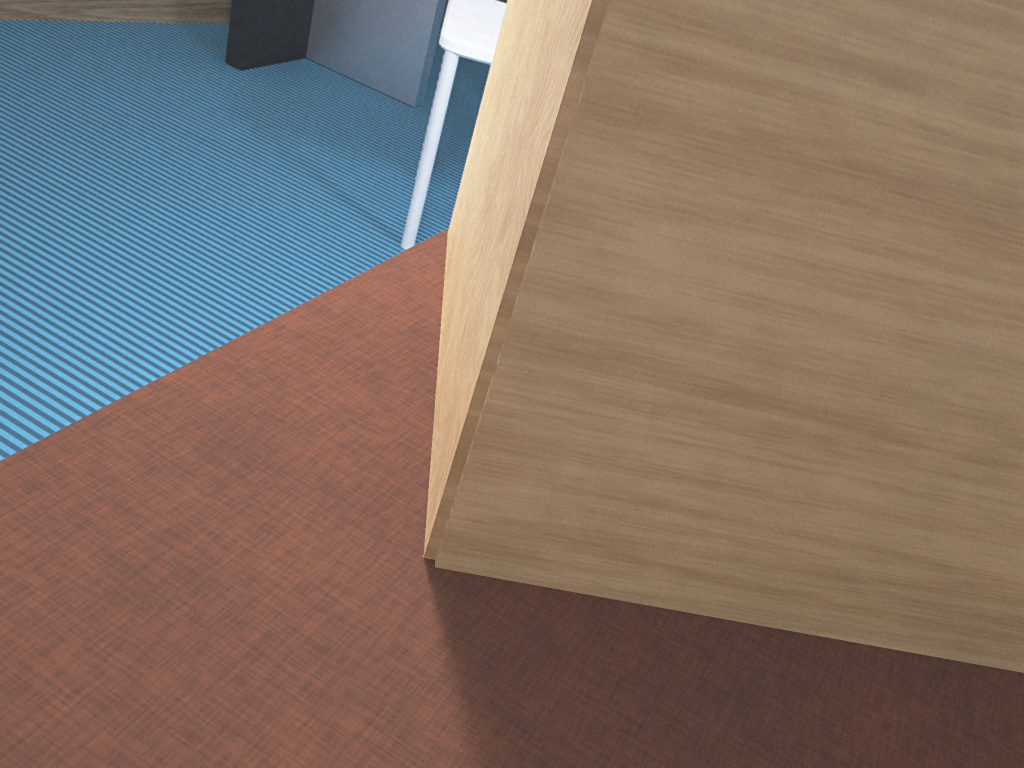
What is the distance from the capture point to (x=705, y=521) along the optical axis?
0.322 metres

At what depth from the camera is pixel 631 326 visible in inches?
11.03

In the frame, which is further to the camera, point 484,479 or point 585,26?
point 484,479

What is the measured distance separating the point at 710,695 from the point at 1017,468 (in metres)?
0.122

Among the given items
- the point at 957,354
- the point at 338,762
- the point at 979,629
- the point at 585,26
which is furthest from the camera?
the point at 979,629

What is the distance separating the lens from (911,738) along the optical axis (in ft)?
1.067

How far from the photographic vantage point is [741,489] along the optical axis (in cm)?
31.5

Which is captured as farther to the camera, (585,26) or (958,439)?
(958,439)

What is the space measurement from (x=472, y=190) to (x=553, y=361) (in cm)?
18.2

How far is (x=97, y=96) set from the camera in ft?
7.700

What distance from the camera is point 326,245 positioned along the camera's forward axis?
80.49 inches

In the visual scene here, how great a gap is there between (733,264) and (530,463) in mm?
88

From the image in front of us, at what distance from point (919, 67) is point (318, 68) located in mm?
2907

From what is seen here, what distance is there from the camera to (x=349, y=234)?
2112 millimetres

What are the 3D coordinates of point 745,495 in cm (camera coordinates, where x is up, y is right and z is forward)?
(-3.6, 7.5, 31.6)

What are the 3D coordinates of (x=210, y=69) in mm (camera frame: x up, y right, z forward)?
(860, -825, 2690)

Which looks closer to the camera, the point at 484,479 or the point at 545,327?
the point at 545,327

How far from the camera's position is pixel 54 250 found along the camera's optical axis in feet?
5.768

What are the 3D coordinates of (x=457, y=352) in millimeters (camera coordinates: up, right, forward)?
(12, -20, 364)

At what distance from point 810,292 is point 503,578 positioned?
0.458 feet

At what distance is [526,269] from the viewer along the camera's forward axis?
0.891 feet

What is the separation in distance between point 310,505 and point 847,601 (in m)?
0.190

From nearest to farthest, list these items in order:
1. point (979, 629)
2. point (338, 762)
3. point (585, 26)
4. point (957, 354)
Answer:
point (585, 26) → point (338, 762) → point (957, 354) → point (979, 629)
